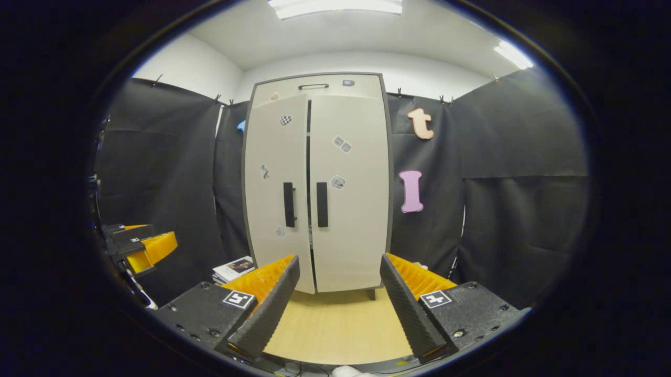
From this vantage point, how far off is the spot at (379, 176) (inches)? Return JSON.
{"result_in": 20.3}
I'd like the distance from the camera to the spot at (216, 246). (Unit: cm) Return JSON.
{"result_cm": 88.9}
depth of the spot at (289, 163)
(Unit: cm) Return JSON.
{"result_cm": 46.6}
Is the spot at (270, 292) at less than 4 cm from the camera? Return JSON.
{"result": false}
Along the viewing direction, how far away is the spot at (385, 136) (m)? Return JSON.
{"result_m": 0.512}
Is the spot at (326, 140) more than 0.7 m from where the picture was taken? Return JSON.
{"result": false}
